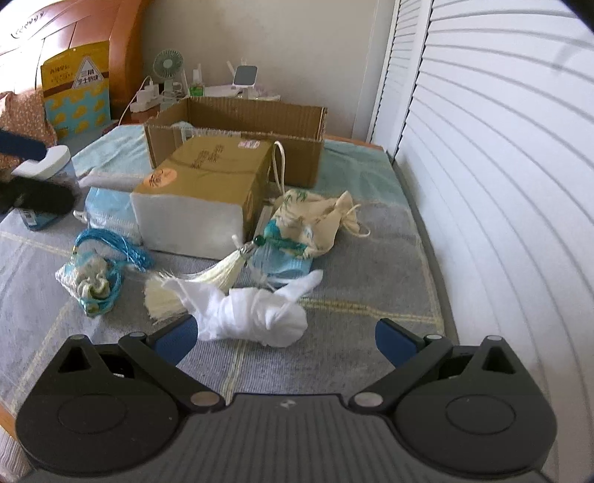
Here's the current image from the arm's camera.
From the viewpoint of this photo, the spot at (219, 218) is 20 cm away.
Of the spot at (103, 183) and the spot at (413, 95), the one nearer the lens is the spot at (103, 183).
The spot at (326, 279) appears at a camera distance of 22 cm.
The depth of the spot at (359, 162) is 39 cm.
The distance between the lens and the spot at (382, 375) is 16 cm.
